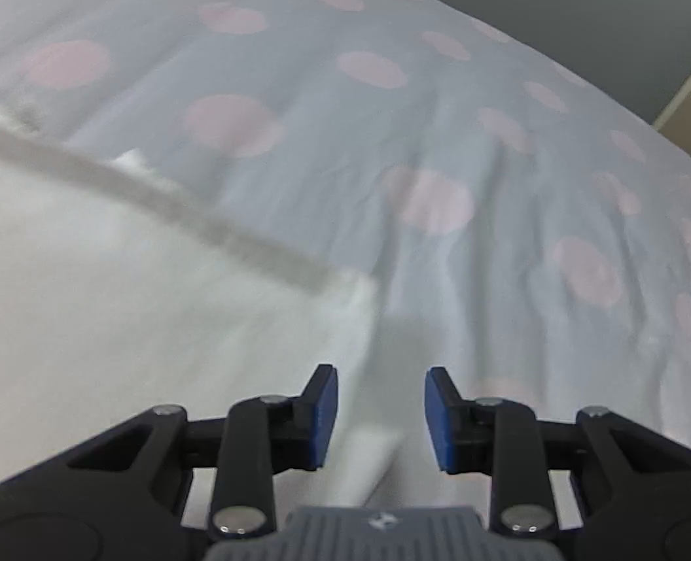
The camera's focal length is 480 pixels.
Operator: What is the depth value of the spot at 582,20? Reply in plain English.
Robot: Measured from the camera, the spot at 582,20 is 112.9 cm away.
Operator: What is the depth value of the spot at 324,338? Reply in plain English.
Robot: Measured from the camera, the spot at 324,338 is 24.2 cm away.
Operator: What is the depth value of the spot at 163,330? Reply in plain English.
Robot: Measured from the camera, the spot at 163,330 is 21.6 cm away.
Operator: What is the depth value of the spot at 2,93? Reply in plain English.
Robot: Measured from the camera, the spot at 2,93 is 26.2 cm away.
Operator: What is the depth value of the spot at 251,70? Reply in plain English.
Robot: Measured from the camera, the spot at 251,70 is 36.8 cm away.
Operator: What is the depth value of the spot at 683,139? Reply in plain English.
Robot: Measured from the camera, the spot at 683,139 is 117.8 cm away.
